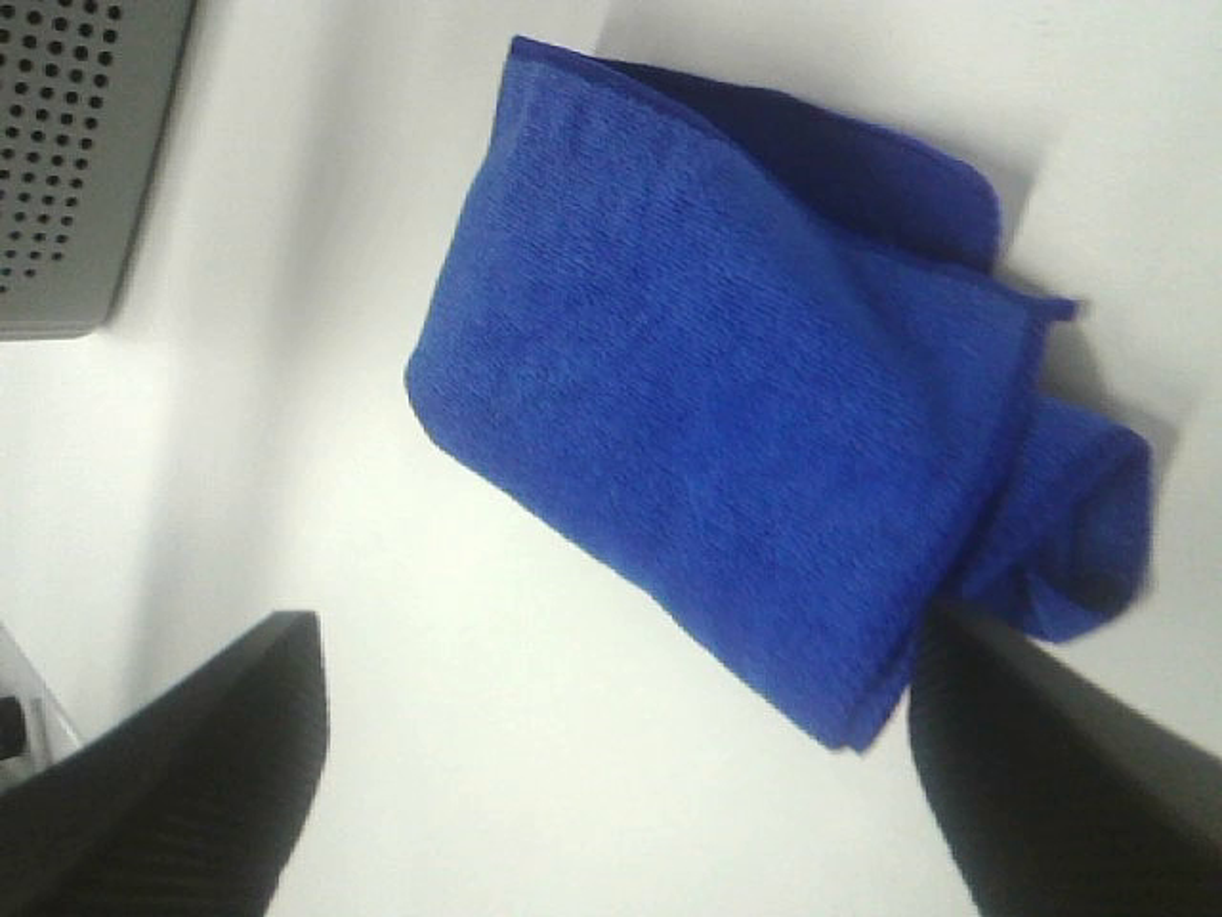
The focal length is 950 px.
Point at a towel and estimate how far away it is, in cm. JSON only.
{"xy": [722, 339], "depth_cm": 21.1}
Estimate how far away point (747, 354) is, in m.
0.21
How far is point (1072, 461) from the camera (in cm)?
18.8
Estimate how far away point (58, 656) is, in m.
0.56
